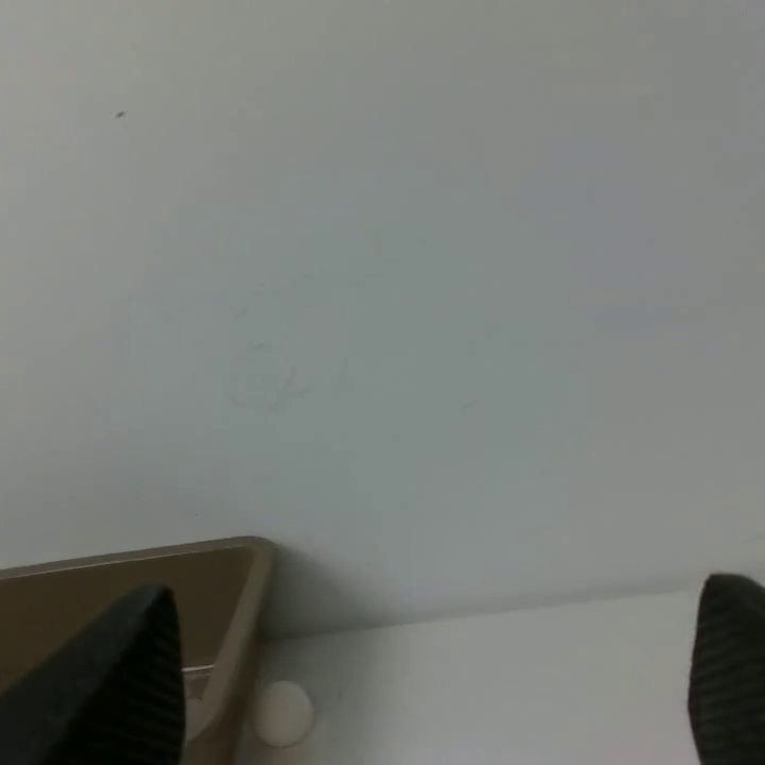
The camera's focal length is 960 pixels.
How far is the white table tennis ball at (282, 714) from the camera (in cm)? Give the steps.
Physical size ≈ 3.9 cm
Endpoints: (252, 714), (312, 714)
Size in pixels = 312 - 252 = 60 px
Distance from the camera = focal length × physical size / size in pixels = 960 × 3.9 / 60 = 62.4 cm
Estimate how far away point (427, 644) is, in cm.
71.2
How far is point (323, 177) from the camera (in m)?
0.620
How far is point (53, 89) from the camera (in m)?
0.607
